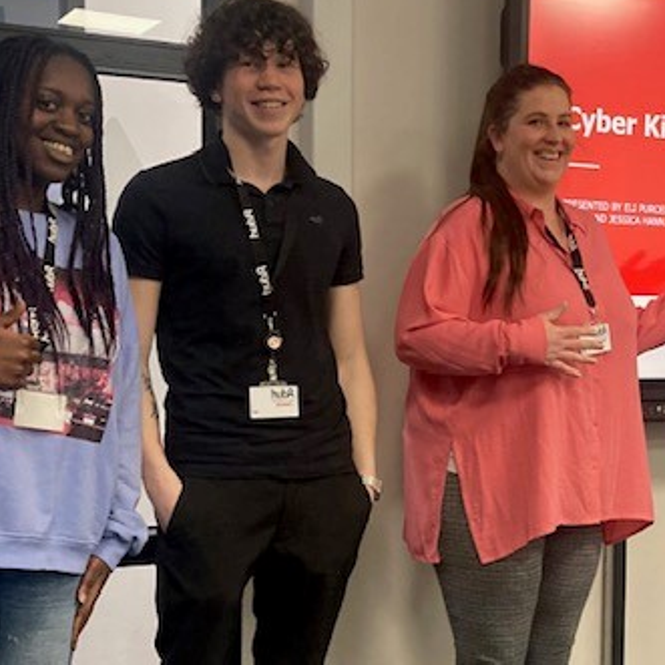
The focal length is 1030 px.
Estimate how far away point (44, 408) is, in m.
1.34
